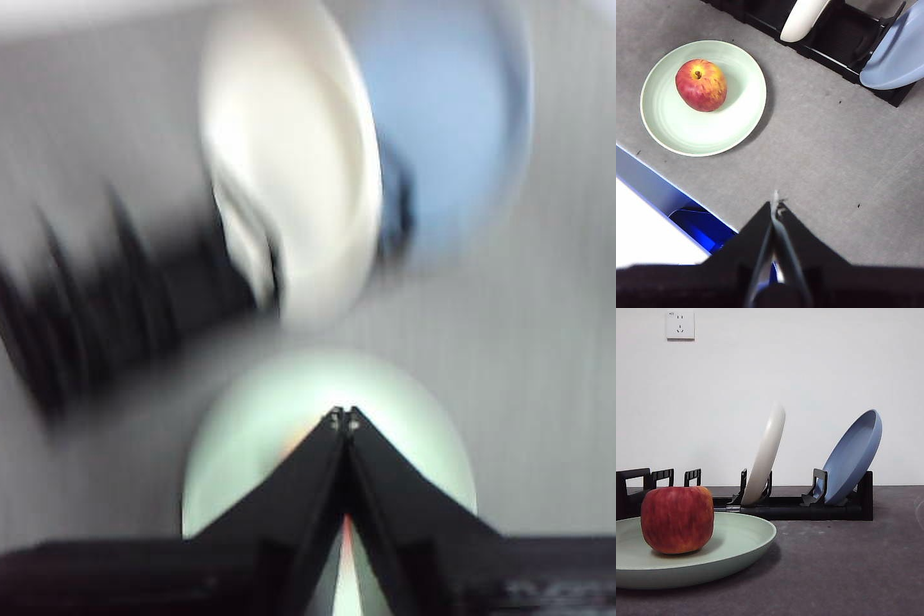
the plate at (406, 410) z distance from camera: 47.8 centimeters
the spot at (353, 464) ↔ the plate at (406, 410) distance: 38.4 centimeters
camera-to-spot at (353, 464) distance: 10.5 centimeters
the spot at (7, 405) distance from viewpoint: 44.8 centimeters
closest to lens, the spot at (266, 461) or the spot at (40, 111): the spot at (266, 461)
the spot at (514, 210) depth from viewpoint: 62.7 centimeters
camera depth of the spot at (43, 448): 43.2 centimeters
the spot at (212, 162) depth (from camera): 52.2 centimeters
